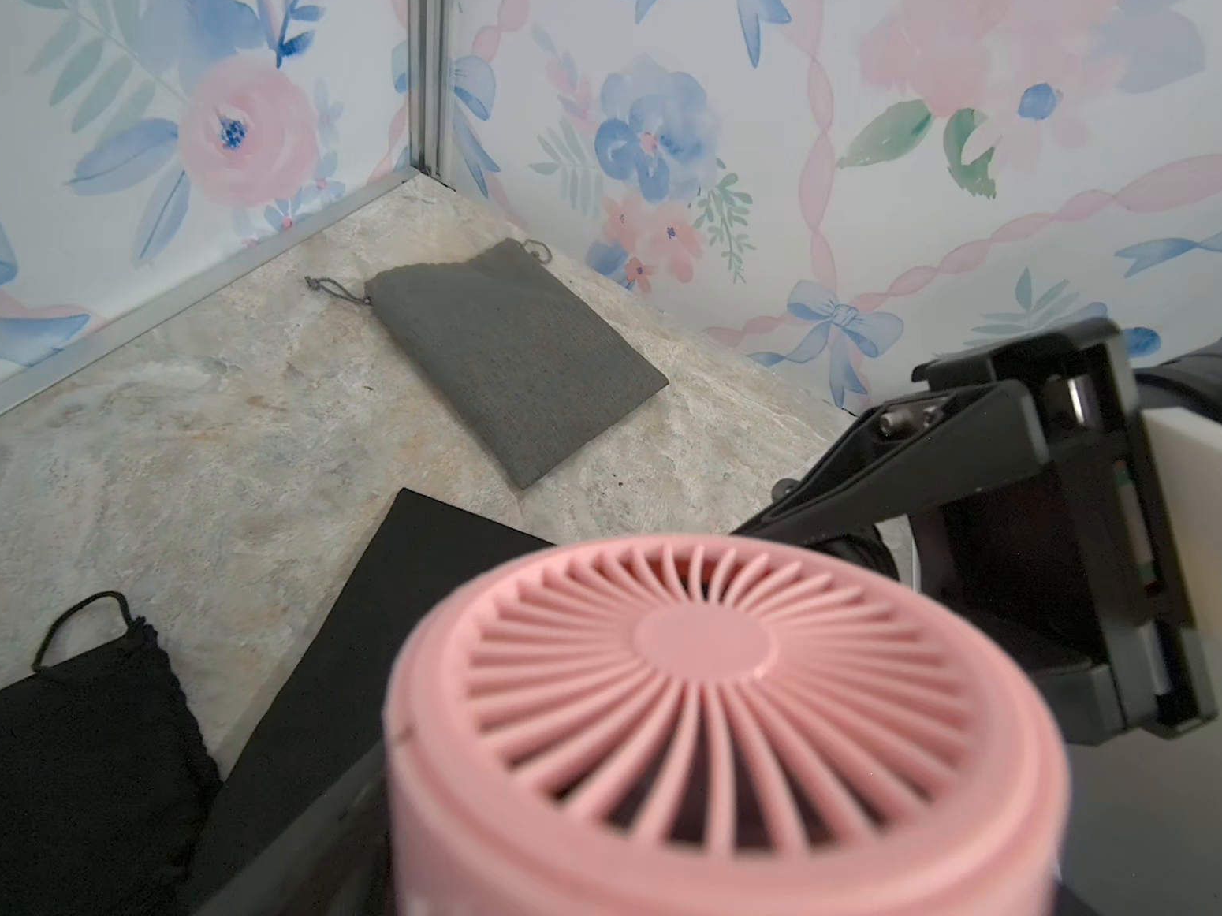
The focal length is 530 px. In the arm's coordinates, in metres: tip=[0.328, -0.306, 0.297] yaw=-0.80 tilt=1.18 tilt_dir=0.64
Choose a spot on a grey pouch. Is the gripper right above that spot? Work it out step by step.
Grey pouch: pixel (515, 363)
Spot straight below the gripper: (648, 751)
Gap right in the image: about -0.050 m
Gap up in the image: about 0.361 m
Image right, in the arm's axes = (cos(yaw), sin(yaw)) = (cos(-0.80), sin(-0.80)) = (0.697, -0.717)
Image up, in the arm's axes = (-sin(yaw), cos(yaw)) = (0.717, 0.697)
Move = gap right * image right + gap up * image up = -0.050 * (0.697, -0.717) + 0.361 * (0.717, 0.697) = (0.224, 0.287) m
Target = tip + move = (0.328, -0.306) + (0.224, 0.287) = (0.552, -0.019) m
Distance to move = sqrt(0.224^2 + 0.287^2) = 0.364 m
Lined up (within 0.02 m)? 0.364 >= 0.02, so no
